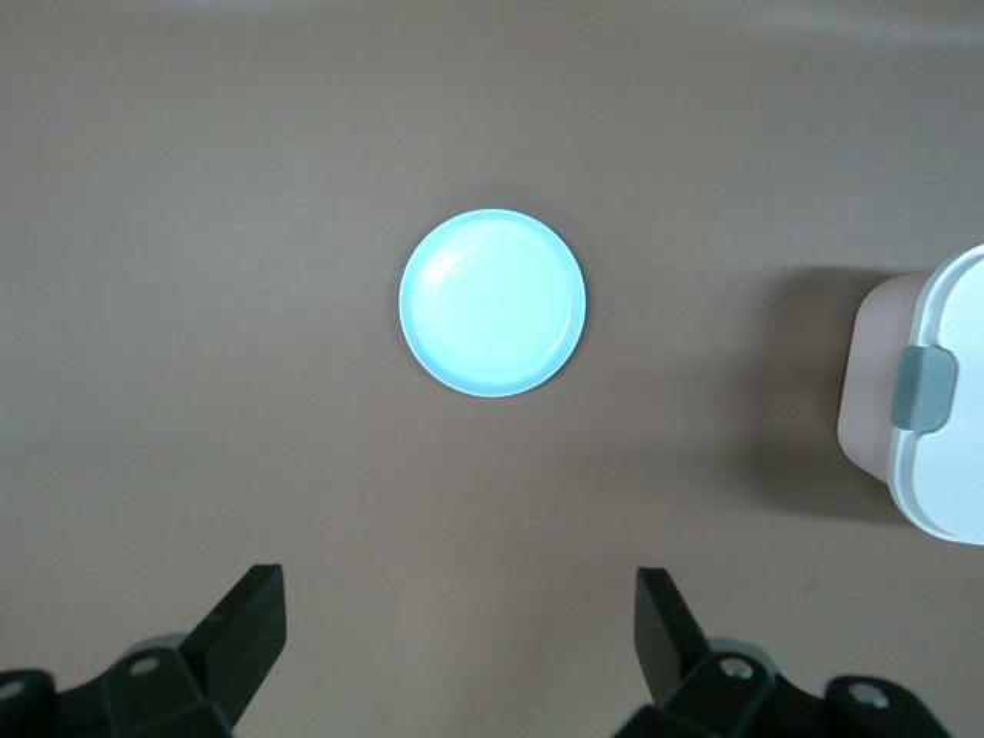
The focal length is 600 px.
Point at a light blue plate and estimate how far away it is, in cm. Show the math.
Pixel: (494, 303)
Opposite edges: (492, 209), (492, 395)
Size in pixels = 395 - 209 = 186 px
Actual size ≈ 18.5 cm
Depth = focal length * actual size / size in pixels = 600 * 18.5 / 186 = 59.7 cm
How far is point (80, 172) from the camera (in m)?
0.61
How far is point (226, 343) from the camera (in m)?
0.63
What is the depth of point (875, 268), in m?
0.59
